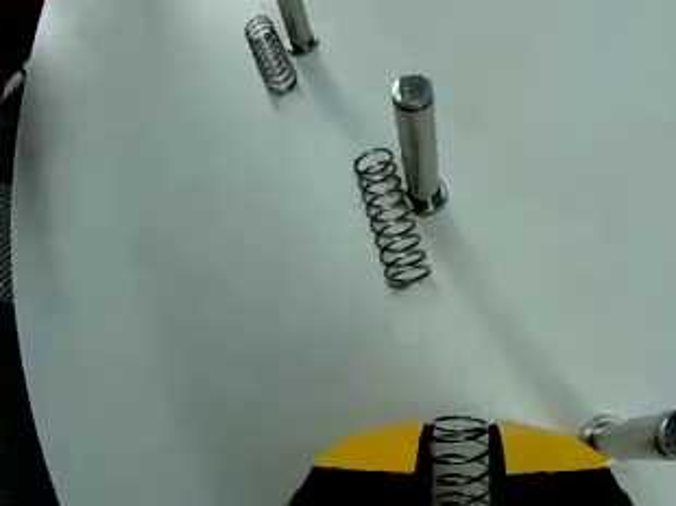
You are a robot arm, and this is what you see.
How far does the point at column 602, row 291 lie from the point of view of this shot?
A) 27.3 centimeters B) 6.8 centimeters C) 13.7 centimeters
C)
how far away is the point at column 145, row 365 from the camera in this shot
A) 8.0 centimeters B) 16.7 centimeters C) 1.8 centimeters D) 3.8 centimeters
B)
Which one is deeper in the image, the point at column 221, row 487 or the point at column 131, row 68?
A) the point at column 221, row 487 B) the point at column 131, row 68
B)
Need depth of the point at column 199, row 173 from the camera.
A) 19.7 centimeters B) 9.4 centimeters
A)
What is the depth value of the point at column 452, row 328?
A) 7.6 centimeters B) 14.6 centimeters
B)
